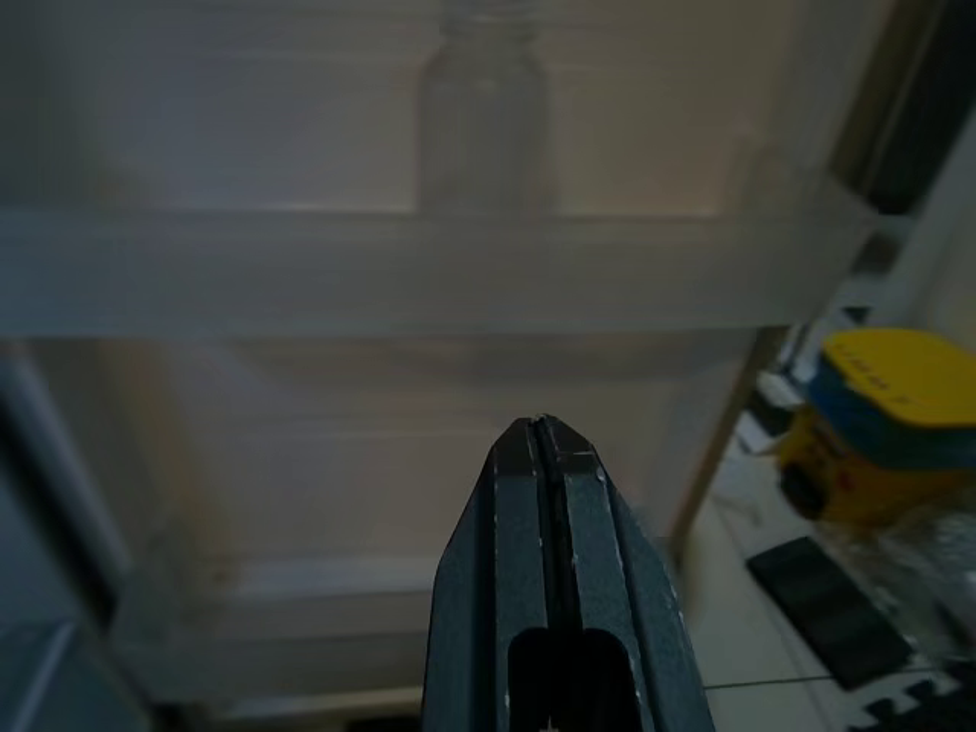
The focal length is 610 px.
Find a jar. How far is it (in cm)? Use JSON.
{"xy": [485, 109], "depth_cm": 29.6}
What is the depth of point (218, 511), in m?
0.466
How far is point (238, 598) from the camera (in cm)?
49.7
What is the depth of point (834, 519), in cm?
93.9
